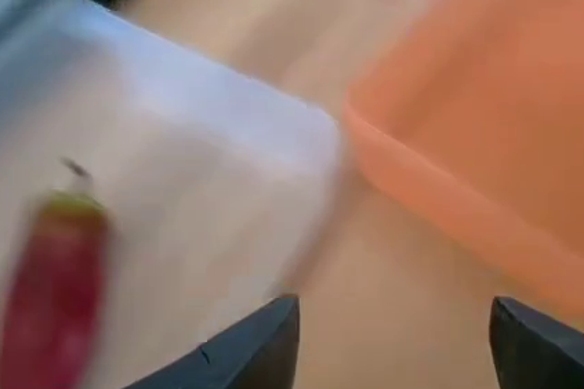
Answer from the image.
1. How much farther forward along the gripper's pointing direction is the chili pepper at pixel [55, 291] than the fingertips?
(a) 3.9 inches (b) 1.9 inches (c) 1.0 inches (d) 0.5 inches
a
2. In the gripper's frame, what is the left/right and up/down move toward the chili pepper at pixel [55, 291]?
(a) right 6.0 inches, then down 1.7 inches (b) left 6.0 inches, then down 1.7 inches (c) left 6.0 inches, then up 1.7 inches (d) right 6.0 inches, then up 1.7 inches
b
